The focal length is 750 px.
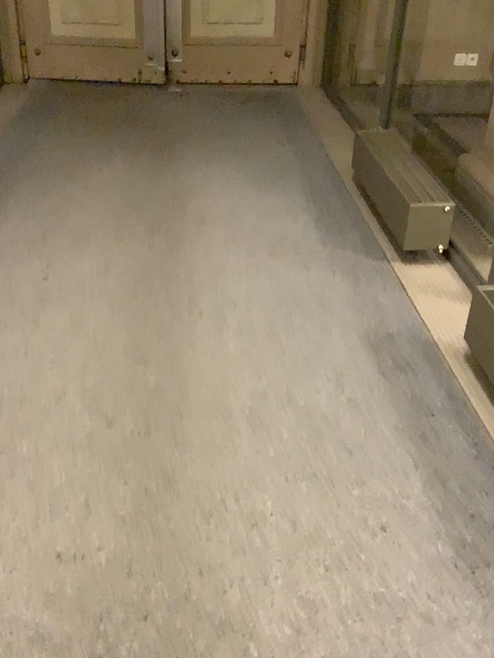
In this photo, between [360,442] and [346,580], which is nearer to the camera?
[346,580]

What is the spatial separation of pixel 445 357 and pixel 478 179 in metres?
1.48

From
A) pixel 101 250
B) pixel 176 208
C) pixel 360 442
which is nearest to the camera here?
pixel 360 442

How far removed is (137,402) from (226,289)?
0.88 m

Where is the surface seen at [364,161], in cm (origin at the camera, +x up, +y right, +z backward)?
(90, 63, -413)

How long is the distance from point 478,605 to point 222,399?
102cm

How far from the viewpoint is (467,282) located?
129 inches

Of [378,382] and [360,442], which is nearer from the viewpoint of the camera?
[360,442]

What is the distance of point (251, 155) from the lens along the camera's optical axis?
4795 mm

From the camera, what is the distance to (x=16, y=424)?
2.28 m

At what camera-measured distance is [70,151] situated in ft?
15.3

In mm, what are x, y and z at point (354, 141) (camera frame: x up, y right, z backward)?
(1178, 669, -4810)

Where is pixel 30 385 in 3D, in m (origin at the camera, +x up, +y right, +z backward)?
(-0.19, -0.72, -2.47)

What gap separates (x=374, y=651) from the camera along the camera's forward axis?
1629 mm

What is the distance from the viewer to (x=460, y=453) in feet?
7.39

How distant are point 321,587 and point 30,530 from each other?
752mm

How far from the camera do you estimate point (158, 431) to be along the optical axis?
2.27m

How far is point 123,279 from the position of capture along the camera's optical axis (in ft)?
10.5

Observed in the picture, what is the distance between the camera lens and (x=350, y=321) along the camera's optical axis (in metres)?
2.94

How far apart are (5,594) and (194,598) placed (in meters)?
0.44

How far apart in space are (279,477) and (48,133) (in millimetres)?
3611

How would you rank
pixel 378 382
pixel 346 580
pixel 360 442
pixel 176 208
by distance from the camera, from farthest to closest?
pixel 176 208, pixel 378 382, pixel 360 442, pixel 346 580

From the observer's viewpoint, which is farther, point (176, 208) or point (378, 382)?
point (176, 208)
